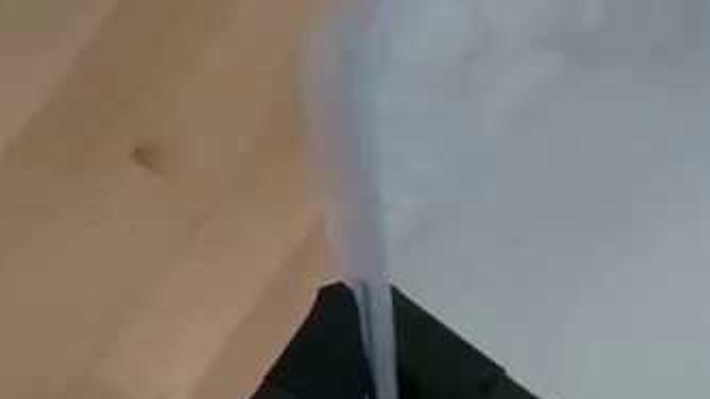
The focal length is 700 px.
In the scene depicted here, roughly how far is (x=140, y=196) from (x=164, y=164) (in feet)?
0.064

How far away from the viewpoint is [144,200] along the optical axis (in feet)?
1.094

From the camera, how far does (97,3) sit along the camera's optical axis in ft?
1.042

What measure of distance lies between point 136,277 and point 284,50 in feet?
0.444

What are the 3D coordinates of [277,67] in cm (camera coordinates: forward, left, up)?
(34.9, 4.0, 6.6)

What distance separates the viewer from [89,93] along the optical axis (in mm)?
320

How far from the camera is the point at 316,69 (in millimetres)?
356

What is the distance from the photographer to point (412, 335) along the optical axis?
0.089 metres

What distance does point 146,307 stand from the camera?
338 millimetres

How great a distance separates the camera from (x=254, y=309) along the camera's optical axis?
357 millimetres

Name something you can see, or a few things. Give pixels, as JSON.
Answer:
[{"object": "thin wall", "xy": [359, 275]}]

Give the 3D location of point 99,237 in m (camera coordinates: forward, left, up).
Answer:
(0.328, 0.124, -0.018)

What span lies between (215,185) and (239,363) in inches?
3.68

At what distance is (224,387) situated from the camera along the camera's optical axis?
0.355 m

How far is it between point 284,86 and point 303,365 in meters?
0.284
